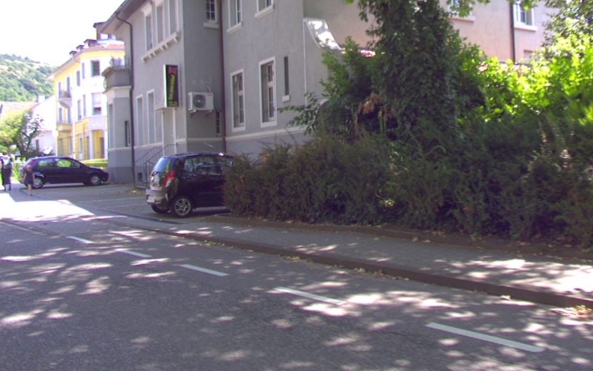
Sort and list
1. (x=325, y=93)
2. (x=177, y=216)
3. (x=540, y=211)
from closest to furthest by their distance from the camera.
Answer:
(x=540, y=211) → (x=177, y=216) → (x=325, y=93)

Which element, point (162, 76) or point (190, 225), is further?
point (162, 76)

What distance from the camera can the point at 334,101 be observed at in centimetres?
1345

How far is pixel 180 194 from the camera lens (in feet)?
44.1

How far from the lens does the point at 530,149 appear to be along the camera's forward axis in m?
7.39

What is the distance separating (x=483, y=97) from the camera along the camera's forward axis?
39.5ft

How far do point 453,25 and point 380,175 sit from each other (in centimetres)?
269

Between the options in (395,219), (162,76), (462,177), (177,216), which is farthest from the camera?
(162,76)

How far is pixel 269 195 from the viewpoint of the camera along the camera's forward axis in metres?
10.8

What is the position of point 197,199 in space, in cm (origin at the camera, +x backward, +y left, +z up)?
(-1366, 235, -32)

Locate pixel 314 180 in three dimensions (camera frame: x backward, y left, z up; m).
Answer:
(-10.00, -0.35, 0.11)

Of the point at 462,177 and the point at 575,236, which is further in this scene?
the point at 462,177

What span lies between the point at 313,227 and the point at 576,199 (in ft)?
14.8

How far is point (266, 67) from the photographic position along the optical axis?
18.6 m

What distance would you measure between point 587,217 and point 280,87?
1209cm

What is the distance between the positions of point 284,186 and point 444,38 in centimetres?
400

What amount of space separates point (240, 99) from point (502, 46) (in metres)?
10.2

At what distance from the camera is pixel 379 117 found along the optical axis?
12.7 metres

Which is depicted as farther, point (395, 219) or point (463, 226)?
point (395, 219)

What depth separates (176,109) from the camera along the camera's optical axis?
2121 cm

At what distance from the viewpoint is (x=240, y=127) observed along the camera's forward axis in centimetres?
2065

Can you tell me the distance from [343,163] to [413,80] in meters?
1.87

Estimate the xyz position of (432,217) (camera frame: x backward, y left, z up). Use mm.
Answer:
(-8147, -2057, -470)
